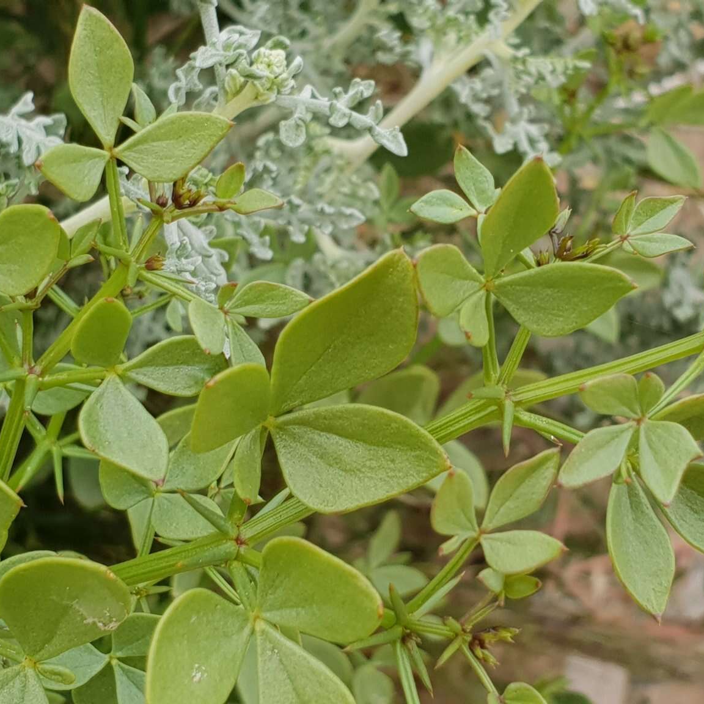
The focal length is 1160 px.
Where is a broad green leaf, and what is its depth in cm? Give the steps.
Location: (353, 456)
Edge pixels: (278, 454), (445, 459)
Apparent span = sqrt((445 - 278)^2 + (459 - 454)^2) = 167 px
Physical span: about 1.6 cm
Depth = focal length * physical span / apparent span = 1160 * 1.6 / 167 = 11.1 cm
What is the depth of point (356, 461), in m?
0.11
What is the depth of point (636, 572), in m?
0.12
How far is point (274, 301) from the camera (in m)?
0.12
